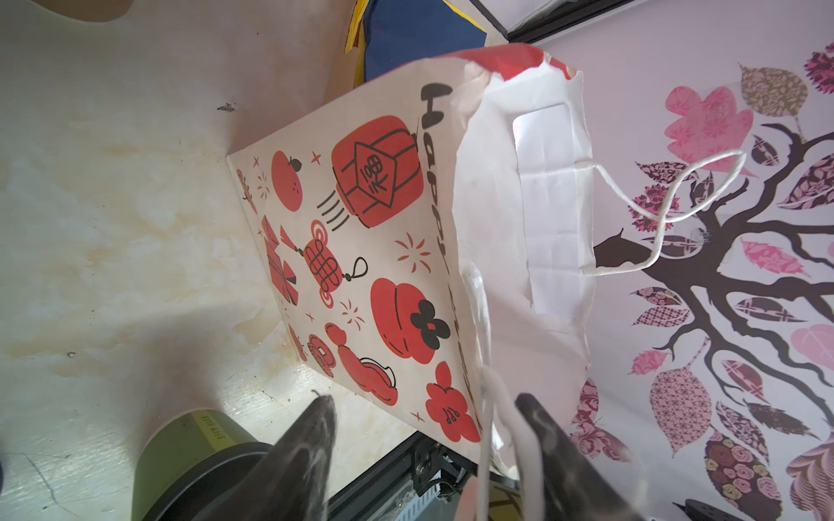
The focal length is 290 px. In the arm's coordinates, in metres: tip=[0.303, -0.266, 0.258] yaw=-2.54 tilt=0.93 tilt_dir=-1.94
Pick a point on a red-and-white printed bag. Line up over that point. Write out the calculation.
Red-and-white printed bag: pixel (361, 252)
Spot straight below the gripper: (209, 311)
Offset right in the image ~ 0.039 m
Offset up in the image ~ 0.048 m
Image right, in the arm's axes = (cos(yaw), sin(yaw)) = (cos(-2.54), sin(-2.54)) = (-0.824, -0.566)
Image up, in the arm's axes = (-sin(yaw), cos(yaw)) = (0.566, -0.824)
Move = offset right * image right + offset up * image up = 0.039 * (-0.824, -0.566) + 0.048 * (0.566, -0.824) = (-0.005, -0.062) m
Target = tip + move = (0.303, -0.266) + (-0.005, -0.062) = (0.298, -0.328) m
Distance to move = sqrt((-0.005)**2 + (-0.062)**2) = 0.062 m
Lined up to begin with (within 0.02 m)? 0.062 >= 0.02, so no
